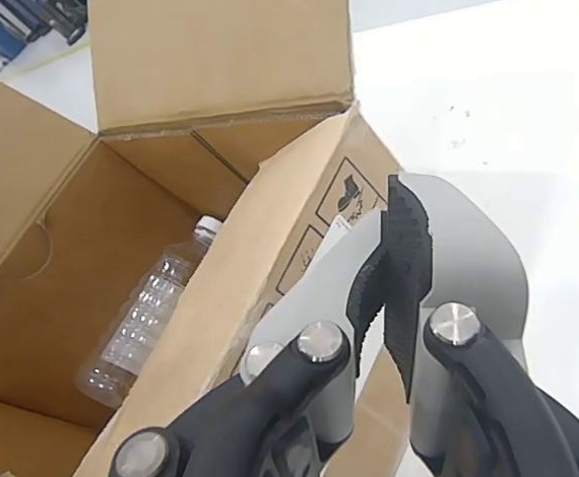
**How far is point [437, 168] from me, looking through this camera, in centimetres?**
around 39.4 centimetres

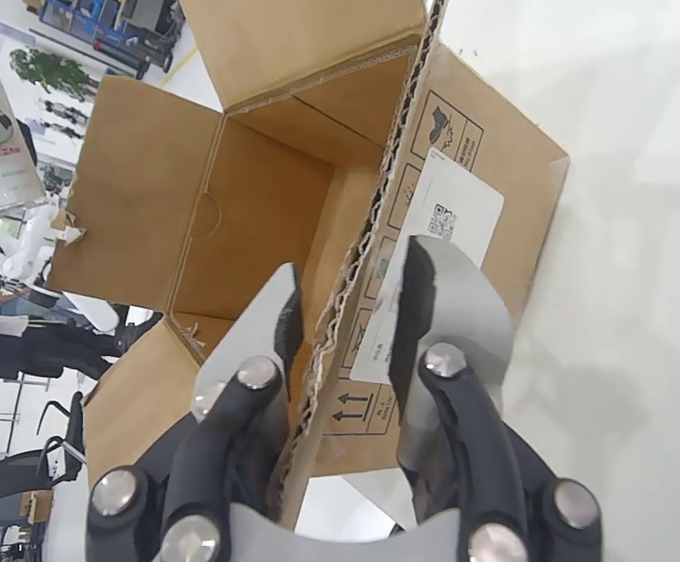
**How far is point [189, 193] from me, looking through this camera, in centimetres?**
around 40.2 centimetres

